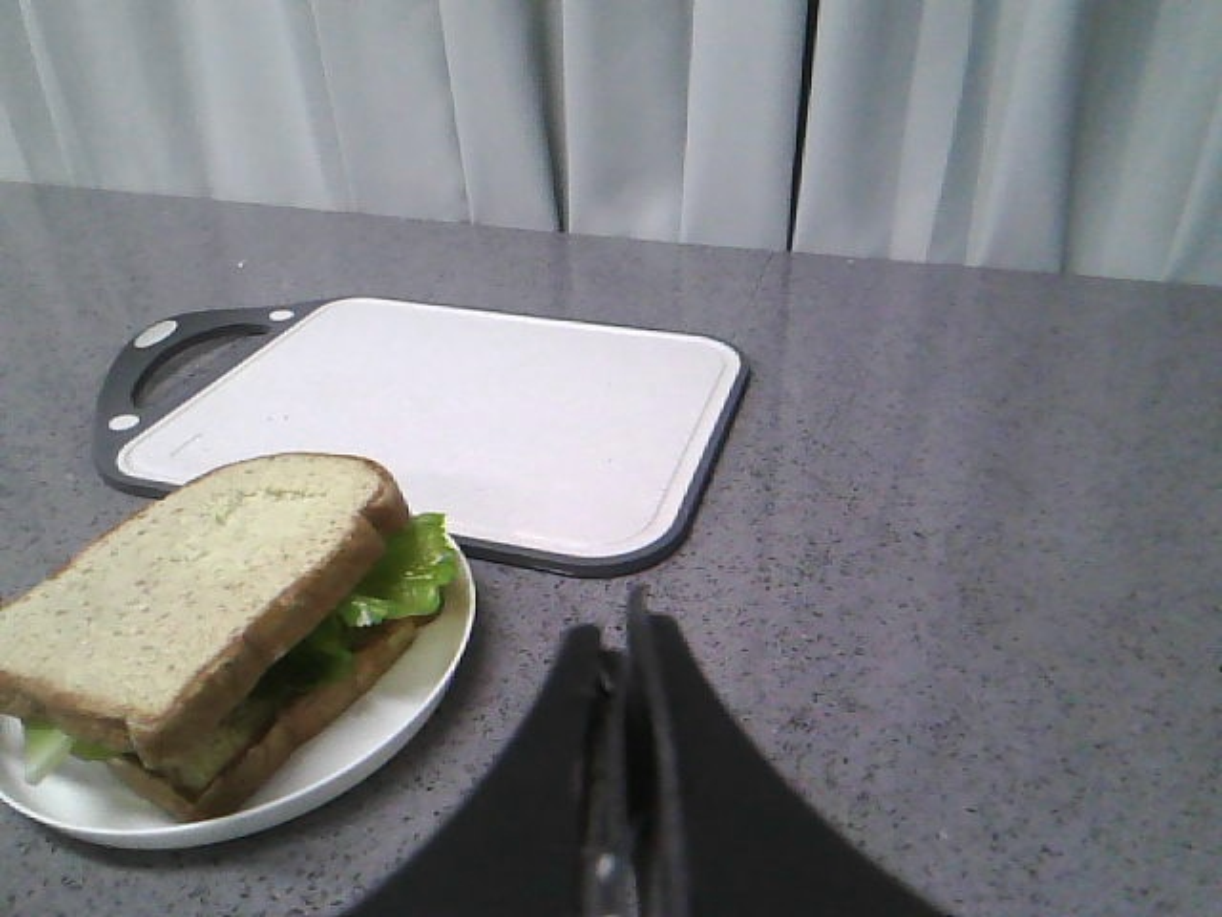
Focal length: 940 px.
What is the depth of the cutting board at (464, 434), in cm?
54.7
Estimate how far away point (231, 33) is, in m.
0.808
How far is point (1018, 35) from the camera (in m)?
0.630
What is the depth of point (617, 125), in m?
0.753
